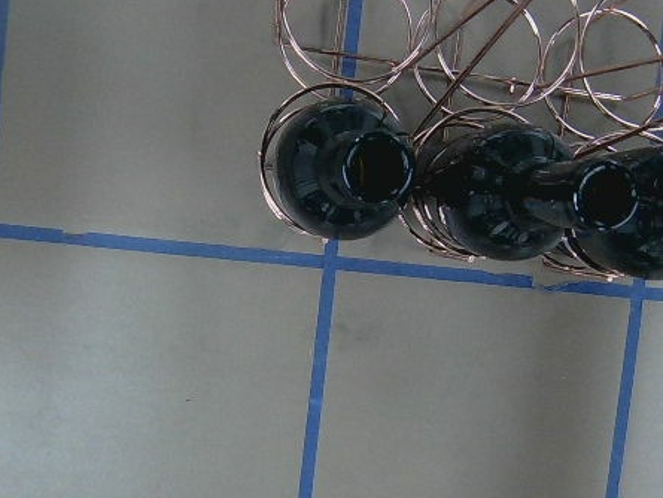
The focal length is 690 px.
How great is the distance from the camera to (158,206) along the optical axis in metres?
0.491

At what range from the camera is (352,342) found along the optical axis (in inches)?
19.86

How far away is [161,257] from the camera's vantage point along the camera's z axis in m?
0.492

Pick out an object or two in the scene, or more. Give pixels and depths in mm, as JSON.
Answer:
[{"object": "bottles", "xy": [493, 194], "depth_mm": 336}]

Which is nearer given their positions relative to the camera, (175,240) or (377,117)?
(377,117)

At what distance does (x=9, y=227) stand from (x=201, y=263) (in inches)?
5.27

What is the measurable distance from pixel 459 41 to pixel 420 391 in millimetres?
255

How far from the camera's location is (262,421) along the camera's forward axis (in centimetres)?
50.0

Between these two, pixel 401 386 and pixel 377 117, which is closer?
pixel 377 117

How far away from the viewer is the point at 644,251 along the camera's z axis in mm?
349

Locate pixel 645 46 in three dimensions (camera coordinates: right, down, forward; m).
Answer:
(0.232, -0.149, 0.518)

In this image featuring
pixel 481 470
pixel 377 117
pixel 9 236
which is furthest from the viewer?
pixel 481 470

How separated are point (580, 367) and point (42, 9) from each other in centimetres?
46.3

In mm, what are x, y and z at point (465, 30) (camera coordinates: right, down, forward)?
(96, -157, 506)

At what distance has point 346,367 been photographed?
50.4cm

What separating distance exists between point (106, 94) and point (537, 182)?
31.6cm

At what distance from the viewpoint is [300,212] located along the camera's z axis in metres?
0.340

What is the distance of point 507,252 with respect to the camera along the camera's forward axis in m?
0.352
